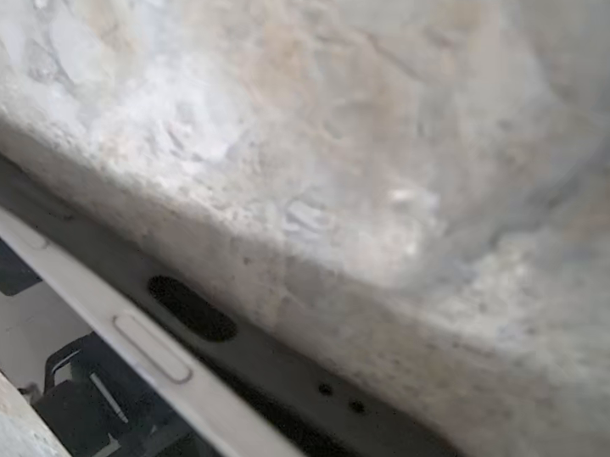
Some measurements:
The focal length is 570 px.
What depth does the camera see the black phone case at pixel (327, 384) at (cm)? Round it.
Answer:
9 cm, roughly.
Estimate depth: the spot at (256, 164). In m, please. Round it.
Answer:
Roughly 0.08 m from the viewpoint.
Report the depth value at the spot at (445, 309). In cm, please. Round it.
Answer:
I'd estimate 7 cm.
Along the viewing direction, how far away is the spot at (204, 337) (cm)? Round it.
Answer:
I'd say 9 cm.
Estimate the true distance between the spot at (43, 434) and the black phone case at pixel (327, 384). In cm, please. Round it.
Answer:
About 16 cm.
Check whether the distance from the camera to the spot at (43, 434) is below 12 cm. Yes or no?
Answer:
no
